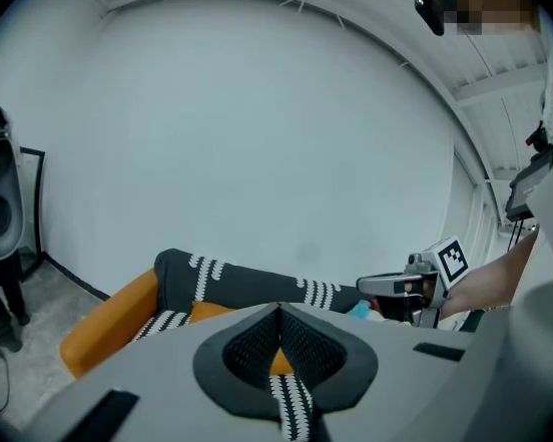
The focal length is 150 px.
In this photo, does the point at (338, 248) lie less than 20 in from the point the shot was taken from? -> No
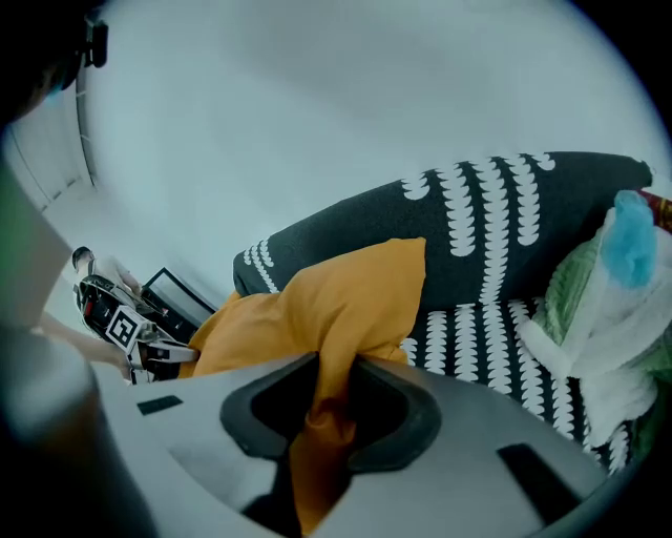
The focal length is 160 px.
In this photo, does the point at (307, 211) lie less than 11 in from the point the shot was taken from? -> No
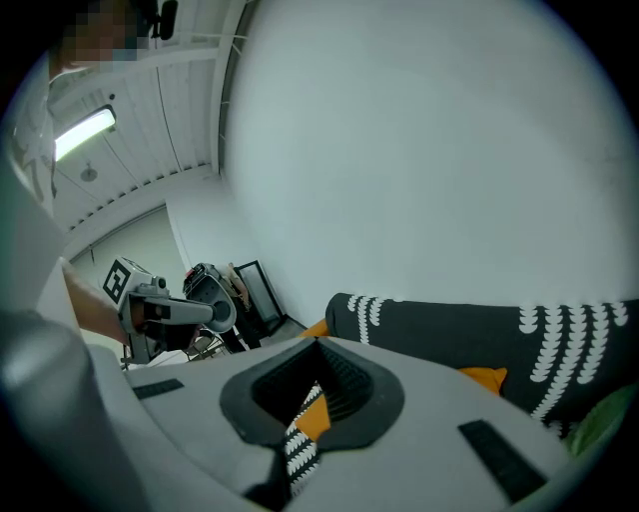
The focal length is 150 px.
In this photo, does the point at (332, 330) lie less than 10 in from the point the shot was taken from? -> No
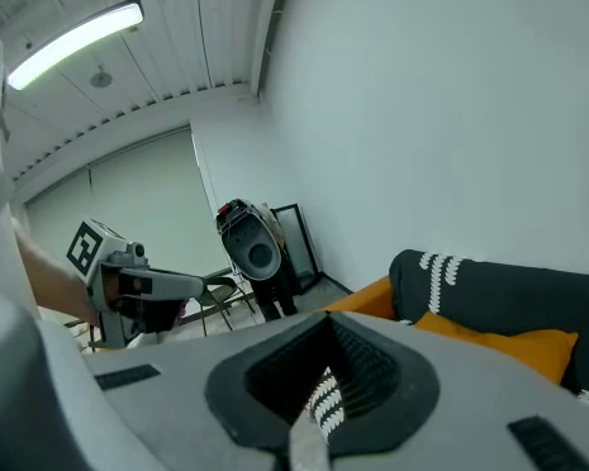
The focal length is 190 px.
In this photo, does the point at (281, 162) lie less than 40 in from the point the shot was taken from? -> No
